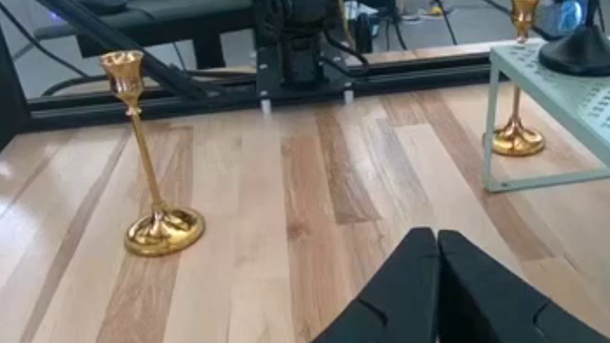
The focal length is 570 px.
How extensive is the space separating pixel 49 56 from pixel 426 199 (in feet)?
2.047

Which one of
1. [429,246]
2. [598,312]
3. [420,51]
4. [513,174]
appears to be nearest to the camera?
[429,246]

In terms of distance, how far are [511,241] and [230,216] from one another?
0.815 feet

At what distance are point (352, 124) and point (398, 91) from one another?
0.377 ft

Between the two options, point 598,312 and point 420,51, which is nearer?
point 598,312

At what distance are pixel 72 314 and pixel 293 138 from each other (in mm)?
301

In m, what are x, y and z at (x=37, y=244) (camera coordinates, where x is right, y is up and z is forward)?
(-0.226, -0.062, 0.523)

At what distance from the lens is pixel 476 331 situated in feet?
0.232

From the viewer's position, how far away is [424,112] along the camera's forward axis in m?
0.683

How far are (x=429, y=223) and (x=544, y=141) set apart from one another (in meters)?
0.197

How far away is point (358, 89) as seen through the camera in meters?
0.747

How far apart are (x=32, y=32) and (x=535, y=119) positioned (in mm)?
740

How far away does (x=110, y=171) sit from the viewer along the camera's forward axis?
2.074ft

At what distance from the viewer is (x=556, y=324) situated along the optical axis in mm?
64

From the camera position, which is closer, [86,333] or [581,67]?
[581,67]

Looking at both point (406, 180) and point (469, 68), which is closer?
point (406, 180)

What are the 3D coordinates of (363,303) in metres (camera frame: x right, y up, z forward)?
(0.008, -0.017, 0.073)

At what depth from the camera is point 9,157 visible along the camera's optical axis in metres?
0.689

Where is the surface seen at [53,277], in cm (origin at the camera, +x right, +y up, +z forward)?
(-19.6, -8.4, 48.0)

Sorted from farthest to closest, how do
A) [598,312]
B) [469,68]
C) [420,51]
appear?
1. [420,51]
2. [469,68]
3. [598,312]

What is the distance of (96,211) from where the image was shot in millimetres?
563

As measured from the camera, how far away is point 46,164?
0.661 meters

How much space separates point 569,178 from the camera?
0.514m
